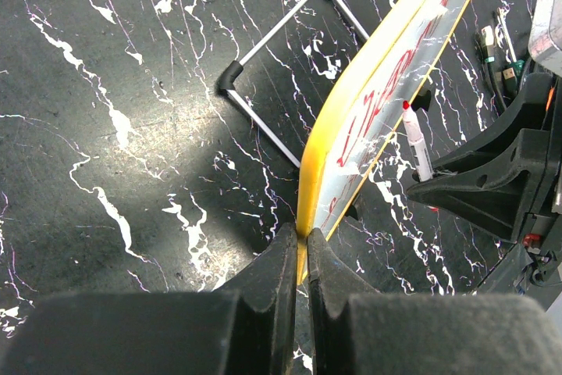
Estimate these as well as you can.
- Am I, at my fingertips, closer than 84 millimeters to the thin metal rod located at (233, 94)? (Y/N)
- N
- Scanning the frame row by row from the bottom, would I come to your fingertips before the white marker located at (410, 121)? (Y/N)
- Y
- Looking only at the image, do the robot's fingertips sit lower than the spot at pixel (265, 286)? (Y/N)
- N
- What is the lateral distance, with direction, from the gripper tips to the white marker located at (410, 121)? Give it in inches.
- 2.7 inches to the right
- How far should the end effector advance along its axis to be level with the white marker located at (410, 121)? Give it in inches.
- Approx. 3.5 inches
